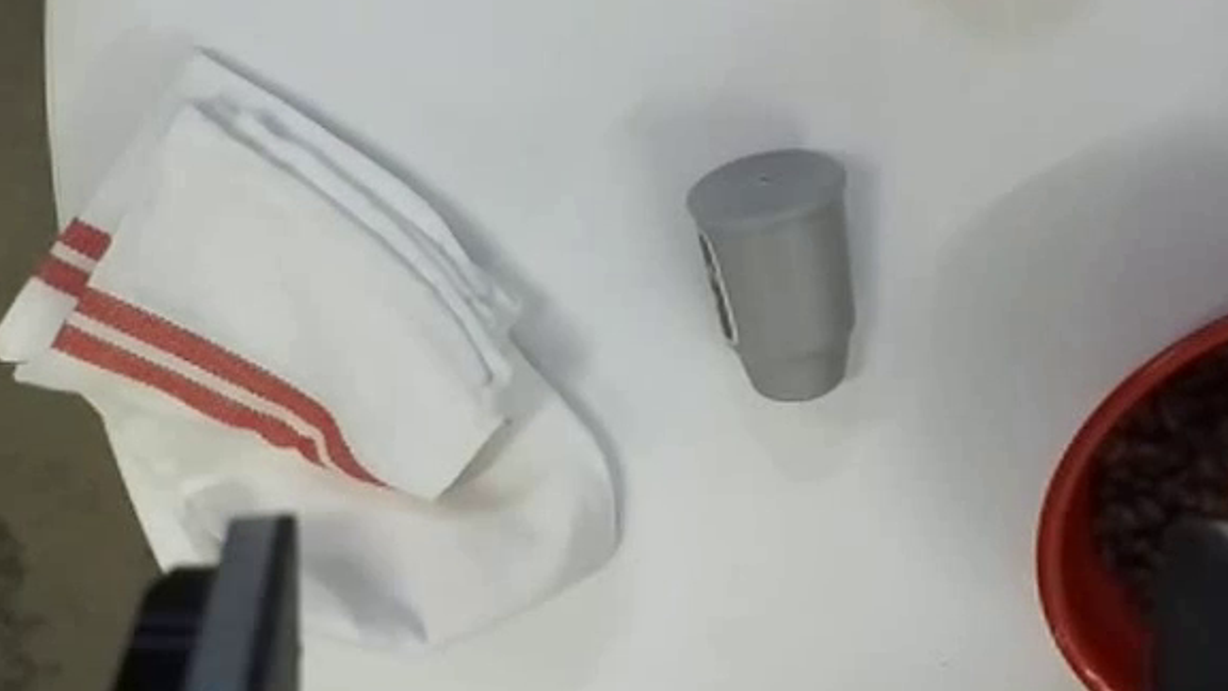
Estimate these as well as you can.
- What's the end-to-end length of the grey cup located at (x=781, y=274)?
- 7.6 cm
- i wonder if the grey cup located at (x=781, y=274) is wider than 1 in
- Yes
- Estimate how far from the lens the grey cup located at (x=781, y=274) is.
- 45.2 cm
